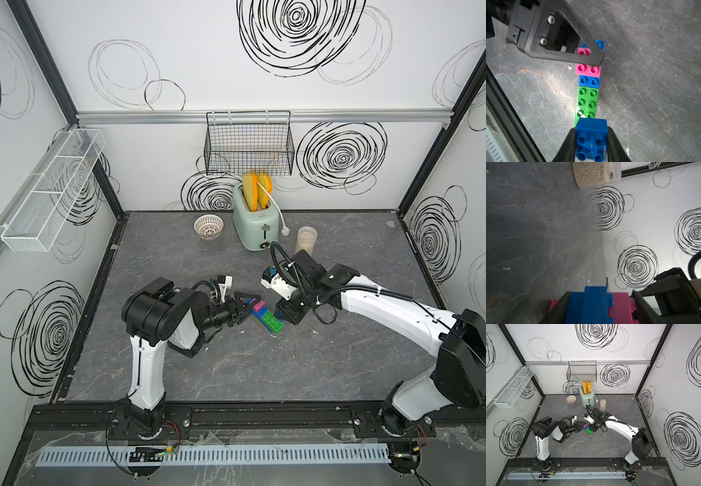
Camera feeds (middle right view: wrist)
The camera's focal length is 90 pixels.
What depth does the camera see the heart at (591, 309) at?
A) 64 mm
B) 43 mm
A) 64 mm
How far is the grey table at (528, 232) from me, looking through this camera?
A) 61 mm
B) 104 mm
B) 104 mm
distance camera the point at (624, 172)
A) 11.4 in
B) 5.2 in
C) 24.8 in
C) 24.8 in
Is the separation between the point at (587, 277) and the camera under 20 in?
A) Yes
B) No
A) Yes
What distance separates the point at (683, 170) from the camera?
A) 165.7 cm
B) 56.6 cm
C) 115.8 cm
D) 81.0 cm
B) 56.6 cm
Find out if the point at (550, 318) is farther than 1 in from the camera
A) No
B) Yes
B) Yes
